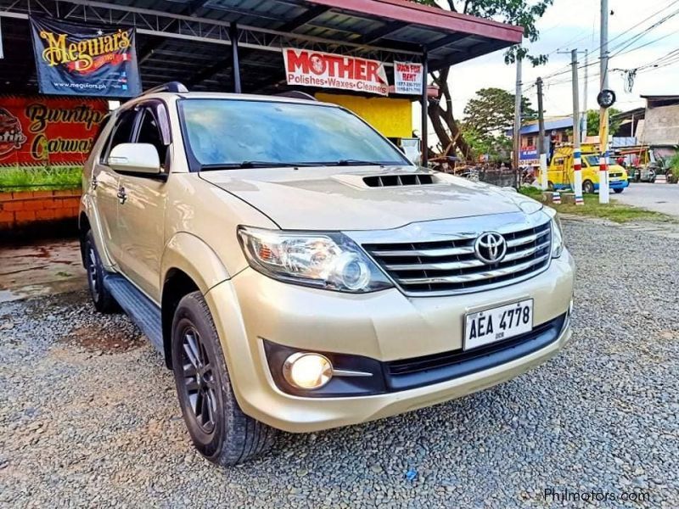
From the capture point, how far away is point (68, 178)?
10227 millimetres

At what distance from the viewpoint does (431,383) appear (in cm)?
178

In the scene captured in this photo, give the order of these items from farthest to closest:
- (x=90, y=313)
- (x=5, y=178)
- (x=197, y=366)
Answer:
(x=5, y=178)
(x=90, y=313)
(x=197, y=366)

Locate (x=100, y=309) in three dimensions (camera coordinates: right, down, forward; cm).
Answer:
(-203, 46, 427)

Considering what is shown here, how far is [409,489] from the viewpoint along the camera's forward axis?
6.38ft

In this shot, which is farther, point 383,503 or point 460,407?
point 460,407

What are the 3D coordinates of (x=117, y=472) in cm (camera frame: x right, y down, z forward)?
(-92, 90, 208)

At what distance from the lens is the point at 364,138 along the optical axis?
11.0 feet

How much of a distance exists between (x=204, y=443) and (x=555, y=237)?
1.81 m

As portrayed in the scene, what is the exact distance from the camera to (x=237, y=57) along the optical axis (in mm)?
7387

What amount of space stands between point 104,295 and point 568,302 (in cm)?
349

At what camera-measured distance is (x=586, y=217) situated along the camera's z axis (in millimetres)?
10367

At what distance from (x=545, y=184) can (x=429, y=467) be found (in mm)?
18126

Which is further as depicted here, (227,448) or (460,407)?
(460,407)

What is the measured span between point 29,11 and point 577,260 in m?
7.21

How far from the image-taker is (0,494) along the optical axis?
1951 mm

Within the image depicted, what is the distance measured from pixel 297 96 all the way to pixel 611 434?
2904mm

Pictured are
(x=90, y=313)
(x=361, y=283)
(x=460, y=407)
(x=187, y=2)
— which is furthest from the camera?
(x=187, y=2)

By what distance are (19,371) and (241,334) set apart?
7.25 feet

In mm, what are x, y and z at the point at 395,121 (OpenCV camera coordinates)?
(1273, -3041, 11508)

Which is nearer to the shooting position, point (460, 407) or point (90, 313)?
point (460, 407)

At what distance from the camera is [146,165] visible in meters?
2.42

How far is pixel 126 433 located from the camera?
7.77ft
